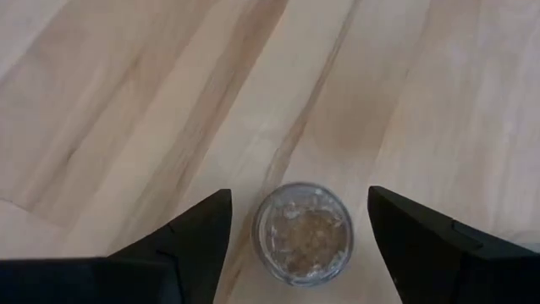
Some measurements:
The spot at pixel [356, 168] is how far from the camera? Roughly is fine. Approximately 16 centimeters.
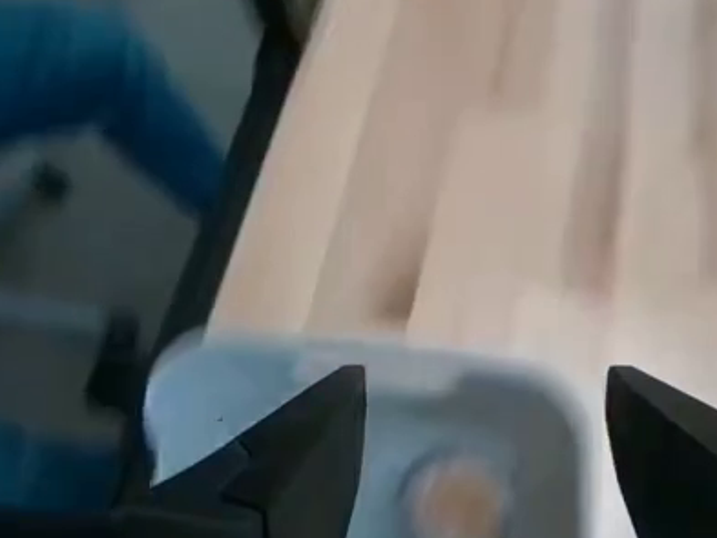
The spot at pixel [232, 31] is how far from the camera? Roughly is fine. Approximately 140 centimeters.
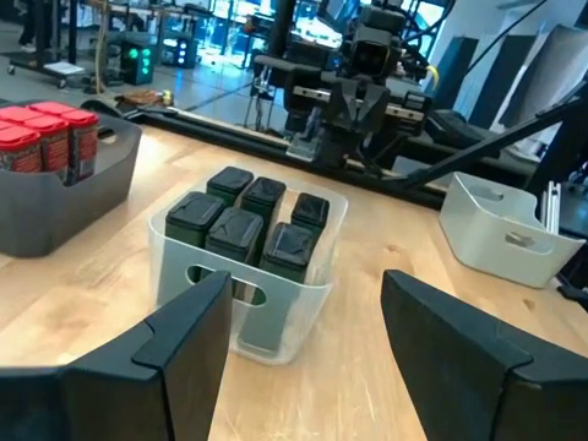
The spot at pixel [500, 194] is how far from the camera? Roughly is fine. Approximately 70 centimeters.
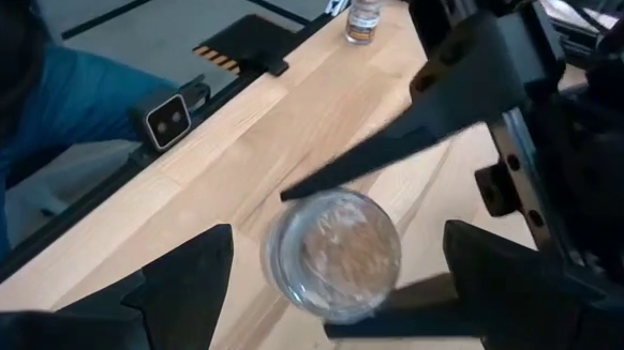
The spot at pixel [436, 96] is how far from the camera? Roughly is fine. Approximately 11 centimeters.
